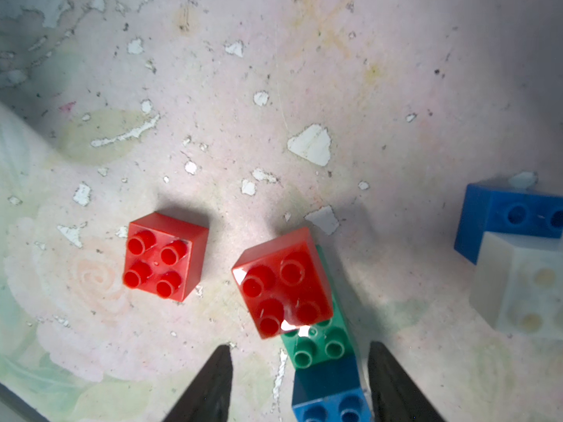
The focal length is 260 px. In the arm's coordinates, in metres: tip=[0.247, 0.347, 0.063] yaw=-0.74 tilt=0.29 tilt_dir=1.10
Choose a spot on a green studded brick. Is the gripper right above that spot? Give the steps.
Green studded brick: pixel (322, 343)
Where the gripper would land: (296, 328)
Gap right in the image ≈ 0.011 m
Gap up in the image ≈ -0.018 m
Image right, in the arm's axes = (cos(yaw), sin(yaw)) = (cos(-0.74), sin(-0.74)) = (0.738, -0.674)
Image up, in the arm's axes = (-sin(yaw), cos(yaw)) = (0.674, 0.738)
Move = gap right · image right + gap up · image up = 0.011 · (0.738, -0.674) + (-0.018) · (0.674, 0.738) = (-0.004, -0.021) m
New position = tip + move = (0.247, 0.347) + (-0.004, -0.021) = (0.243, 0.326) m
Length of the move = √((-0.004)² + (-0.021)²) = 0.021 m
Lined up (within 0.02 m)? 0.021 ≥ 0.02, so no
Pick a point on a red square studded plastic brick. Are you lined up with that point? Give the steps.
Red square studded plastic brick: pixel (166, 244)
Where the gripper would land: (296, 328)
Gap right in the image ≈ -0.065 m
Gap up in the image ≈ 0.025 m
Image right, in the arm's axes = (cos(yaw), sin(yaw)) = (cos(-0.74), sin(-0.74)) = (0.738, -0.674)
Image up, in the arm's axes = (-sin(yaw), cos(yaw)) = (0.674, 0.738)
Move = gap right · image right + gap up · image up = -0.065 · (0.738, -0.674) + 0.025 · (0.674, 0.738) = (-0.031, 0.062) m
New position = tip + move = (0.247, 0.347) + (-0.031, 0.062) = (0.216, 0.409) m
Length of the move = √((-0.031)² + 0.062²) = 0.069 m
Lined up (within 0.02 m)? 0.069 ≥ 0.02, so no
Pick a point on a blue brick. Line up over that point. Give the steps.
Blue brick: pixel (506, 210)
Where the gripper would land: (296, 328)
Gap right in the image ≈ 0.083 m
Gap up in the image ≈ 0.046 m
Image right, in the arm's axes = (cos(yaw), sin(yaw)) = (cos(-0.74), sin(-0.74)) = (0.738, -0.674)
Image up, in the arm's axes = (-sin(yaw), cos(yaw)) = (0.674, 0.738)
Move = gap right · image right + gap up · image up = 0.083 · (0.738, -0.674) + 0.046 · (0.674, 0.738) = (0.092, -0.022) m
New position = tip + move = (0.247, 0.347) + (0.092, -0.022) = (0.339, 0.325) m
Length of the move = √(0.092² + (-0.022)²) = 0.095 m
Lined up before the move (within 0.02 m)? 0.095 ≥ 0.02, so no
